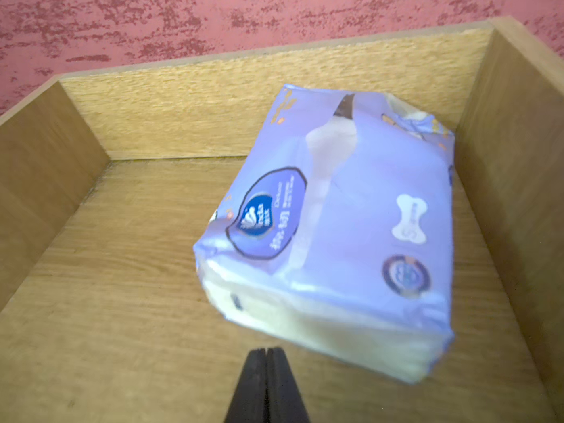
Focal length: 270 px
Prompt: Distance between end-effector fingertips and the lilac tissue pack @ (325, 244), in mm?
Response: 46 mm.

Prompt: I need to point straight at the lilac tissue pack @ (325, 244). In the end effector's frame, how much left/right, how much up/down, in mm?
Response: 23 mm to the right, 30 mm up.

